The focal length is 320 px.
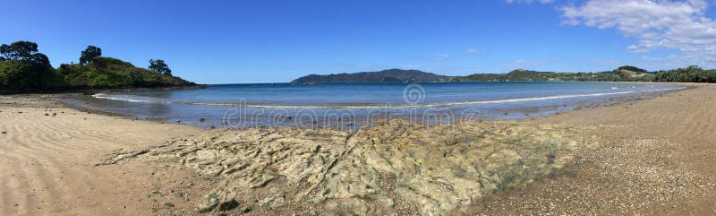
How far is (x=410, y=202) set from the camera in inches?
240

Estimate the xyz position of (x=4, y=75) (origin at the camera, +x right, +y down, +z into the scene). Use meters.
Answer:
(-63.95, -5.84, 58.31)

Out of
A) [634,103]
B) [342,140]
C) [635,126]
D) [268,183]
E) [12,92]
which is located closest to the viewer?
[268,183]

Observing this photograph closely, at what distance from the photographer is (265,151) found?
9.41 metres

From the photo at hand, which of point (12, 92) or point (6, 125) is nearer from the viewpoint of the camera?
point (6, 125)

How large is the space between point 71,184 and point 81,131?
8.59 m

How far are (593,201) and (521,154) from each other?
118 inches

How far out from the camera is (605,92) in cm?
4591

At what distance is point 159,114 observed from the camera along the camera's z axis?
23.0 meters

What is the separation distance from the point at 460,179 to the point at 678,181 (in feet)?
14.8

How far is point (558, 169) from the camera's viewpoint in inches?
306

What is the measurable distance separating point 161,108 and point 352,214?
2887cm

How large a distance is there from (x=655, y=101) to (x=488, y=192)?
28404 millimetres

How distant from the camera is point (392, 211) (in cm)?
580

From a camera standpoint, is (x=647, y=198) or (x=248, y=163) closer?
(x=647, y=198)

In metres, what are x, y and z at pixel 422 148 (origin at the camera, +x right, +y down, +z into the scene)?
(1.94, 1.21, 9.65)

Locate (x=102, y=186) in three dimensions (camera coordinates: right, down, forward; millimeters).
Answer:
(-5410, 1668, 6816)

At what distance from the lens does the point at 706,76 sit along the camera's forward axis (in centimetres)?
7988

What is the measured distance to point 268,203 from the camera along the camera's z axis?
618 cm

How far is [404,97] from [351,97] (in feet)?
27.7

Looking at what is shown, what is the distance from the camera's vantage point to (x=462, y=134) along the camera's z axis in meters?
12.1

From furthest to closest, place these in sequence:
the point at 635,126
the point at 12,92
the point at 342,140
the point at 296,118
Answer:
the point at 12,92
the point at 296,118
the point at 635,126
the point at 342,140

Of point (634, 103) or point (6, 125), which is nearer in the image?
point (6, 125)
